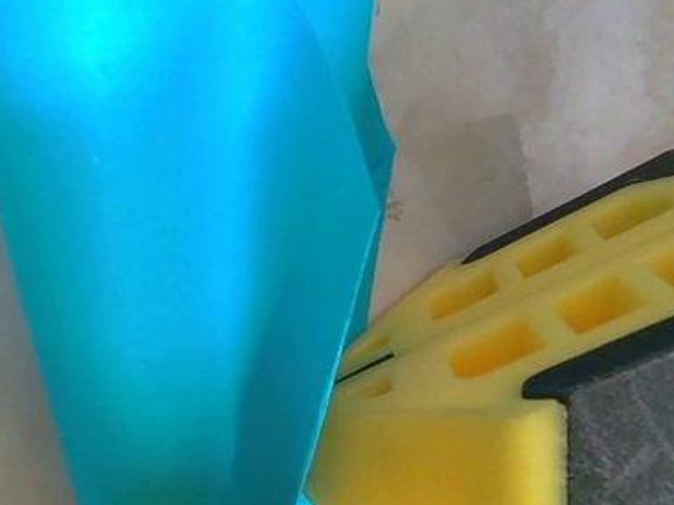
### Guess how far the point at [181, 401] is from the lens.
The camera is 75 millimeters from the point at [181, 401].

### What distance separates the point at [181, 401] from the point at [142, 9]?
Somewhere around 40 millimeters.

### How far is the point at [281, 365] from where the picture was taken?
It's roughly 80 millimeters from the lens.

### need distance the point at [281, 365] to the point at [219, 206]
roughly 20 millimeters

### What is the direct line distance between the point at [481, 470] and the point at [369, 497]?
I get 20 millimeters.

### I want the one farther from the camera, the point at [584, 61] or the point at [481, 470].
I think the point at [584, 61].

